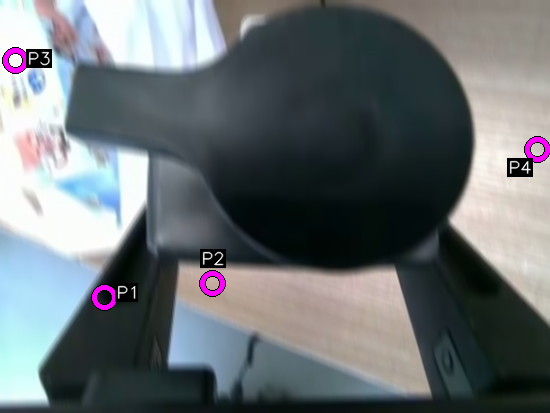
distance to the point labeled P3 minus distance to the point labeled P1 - 25 cm
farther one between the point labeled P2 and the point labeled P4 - The point labeled P2
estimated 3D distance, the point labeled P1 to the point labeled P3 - 35 cm
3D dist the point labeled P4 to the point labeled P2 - 29 cm
